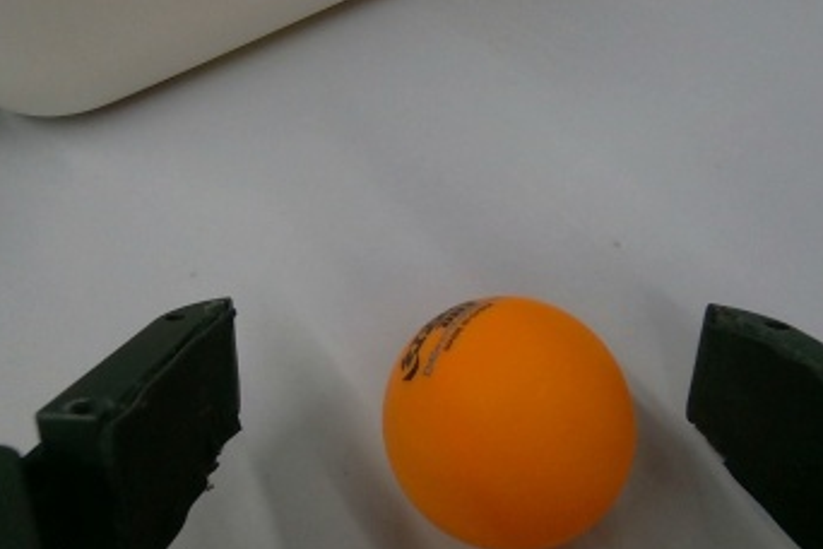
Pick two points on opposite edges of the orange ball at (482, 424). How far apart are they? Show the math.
Real span ≈ 3.8 cm
Opposite edges: (383, 424), (636, 424)
Span in the image = 636 − 383 = 253 px
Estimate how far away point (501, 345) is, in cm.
7.5
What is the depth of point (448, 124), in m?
0.156
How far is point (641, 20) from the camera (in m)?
0.179
